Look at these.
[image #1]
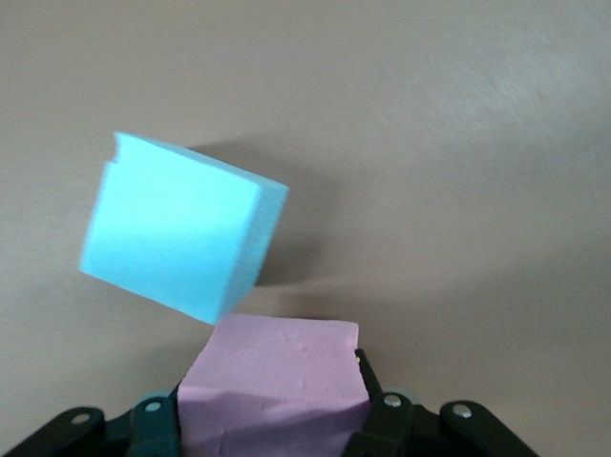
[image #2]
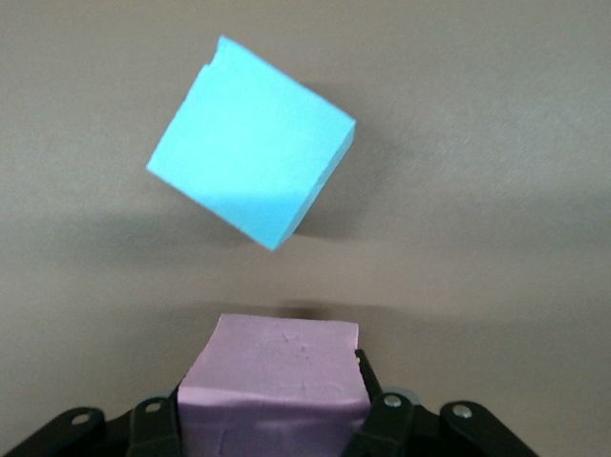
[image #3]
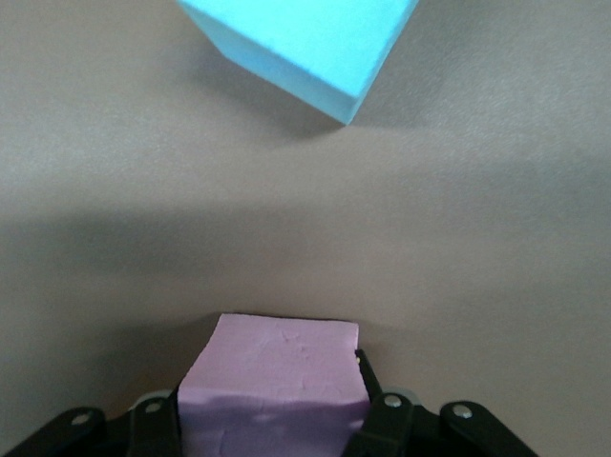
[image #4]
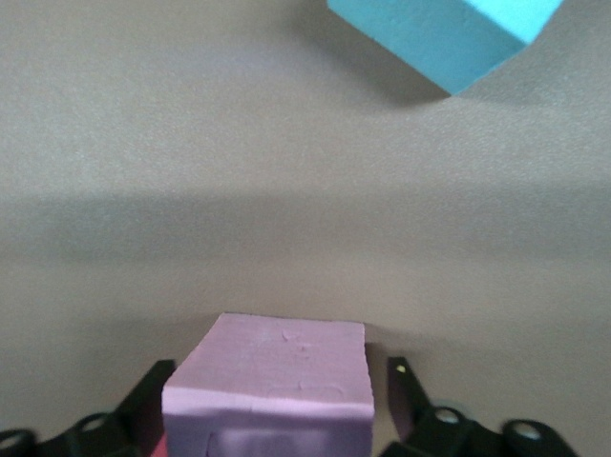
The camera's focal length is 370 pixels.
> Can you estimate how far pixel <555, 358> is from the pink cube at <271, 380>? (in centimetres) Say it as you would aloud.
Thirteen centimetres.
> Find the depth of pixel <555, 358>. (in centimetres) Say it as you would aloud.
Sixteen centimetres.
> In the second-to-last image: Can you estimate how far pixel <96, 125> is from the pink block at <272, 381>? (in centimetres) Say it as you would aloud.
Fourteen centimetres.
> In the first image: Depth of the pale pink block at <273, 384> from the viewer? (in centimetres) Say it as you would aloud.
Eleven centimetres.
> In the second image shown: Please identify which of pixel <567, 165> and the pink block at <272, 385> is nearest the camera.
The pink block at <272, 385>.
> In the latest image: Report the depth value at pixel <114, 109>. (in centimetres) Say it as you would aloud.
Sixteen centimetres.
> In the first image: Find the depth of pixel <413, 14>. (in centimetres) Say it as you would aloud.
Eighteen centimetres.
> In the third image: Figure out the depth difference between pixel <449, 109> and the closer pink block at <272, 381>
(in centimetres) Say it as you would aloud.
Four centimetres.
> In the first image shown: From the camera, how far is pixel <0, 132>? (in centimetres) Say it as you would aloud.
Twenty-one centimetres.
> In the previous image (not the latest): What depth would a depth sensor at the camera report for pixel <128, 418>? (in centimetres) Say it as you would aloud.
Eleven centimetres.
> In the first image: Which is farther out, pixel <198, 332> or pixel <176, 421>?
Pixel <198, 332>.
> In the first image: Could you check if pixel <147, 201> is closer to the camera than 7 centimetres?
No.
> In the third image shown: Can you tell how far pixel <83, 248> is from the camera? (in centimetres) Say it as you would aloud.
Seventeen centimetres.
